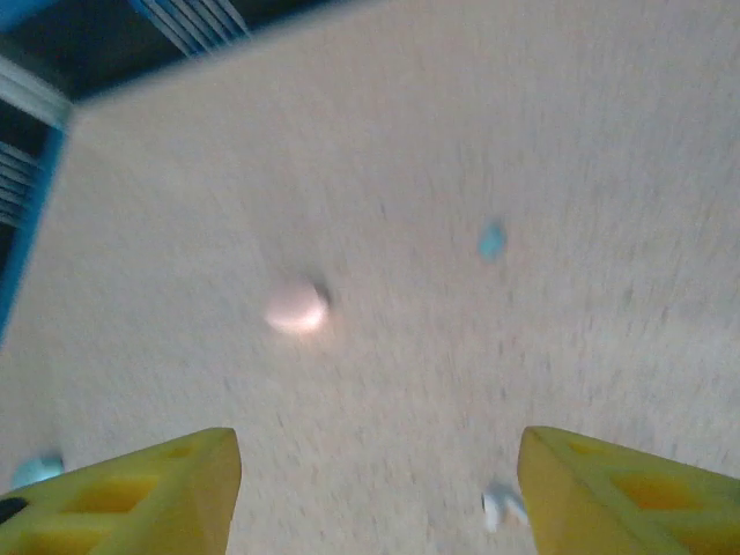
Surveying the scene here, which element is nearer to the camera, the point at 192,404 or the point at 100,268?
the point at 192,404

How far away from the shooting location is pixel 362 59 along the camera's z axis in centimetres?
46.3

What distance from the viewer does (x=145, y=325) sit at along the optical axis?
19.84 inches

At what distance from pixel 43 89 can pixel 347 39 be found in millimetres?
589

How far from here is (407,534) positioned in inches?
12.15

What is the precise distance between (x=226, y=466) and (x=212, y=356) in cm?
38.1

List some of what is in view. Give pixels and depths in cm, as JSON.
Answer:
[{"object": "blurred pinkish earbud", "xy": [296, 309], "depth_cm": 37.8}, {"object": "blue earbud", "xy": [490, 238], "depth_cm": 33.6}]

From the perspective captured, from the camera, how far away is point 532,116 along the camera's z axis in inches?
14.00

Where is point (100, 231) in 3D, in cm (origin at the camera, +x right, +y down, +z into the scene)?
(-36.6, -6.8, 60.5)

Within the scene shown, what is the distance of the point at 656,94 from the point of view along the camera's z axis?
315 mm

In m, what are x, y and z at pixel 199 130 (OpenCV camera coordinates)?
(-0.216, -0.191, 0.565)

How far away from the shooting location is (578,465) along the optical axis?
0.234 feet

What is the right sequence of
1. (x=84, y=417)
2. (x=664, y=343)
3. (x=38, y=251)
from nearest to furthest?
1. (x=664, y=343)
2. (x=84, y=417)
3. (x=38, y=251)

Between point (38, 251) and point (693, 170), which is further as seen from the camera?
point (38, 251)

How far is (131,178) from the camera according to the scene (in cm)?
60.6

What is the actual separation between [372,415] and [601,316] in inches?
6.97

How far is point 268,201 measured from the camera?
467 mm

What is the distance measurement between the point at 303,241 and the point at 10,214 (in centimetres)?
60.6
